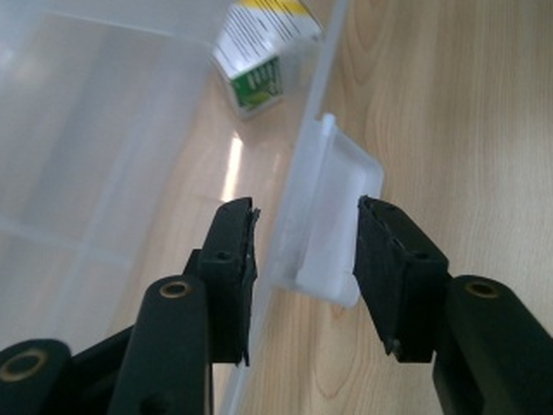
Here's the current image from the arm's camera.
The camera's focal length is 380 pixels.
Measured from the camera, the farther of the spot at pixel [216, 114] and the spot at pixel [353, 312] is the spot at pixel [216, 114].
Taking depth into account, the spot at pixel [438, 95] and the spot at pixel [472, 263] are 11cm apart.
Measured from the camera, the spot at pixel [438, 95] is 24cm away.
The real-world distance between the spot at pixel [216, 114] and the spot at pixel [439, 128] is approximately 14cm.
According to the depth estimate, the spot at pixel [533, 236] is 22cm from the camera.
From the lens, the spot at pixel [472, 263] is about 22cm away.
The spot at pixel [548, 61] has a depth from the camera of 24cm.
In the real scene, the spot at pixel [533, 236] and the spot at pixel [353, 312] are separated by 11cm, point to point.
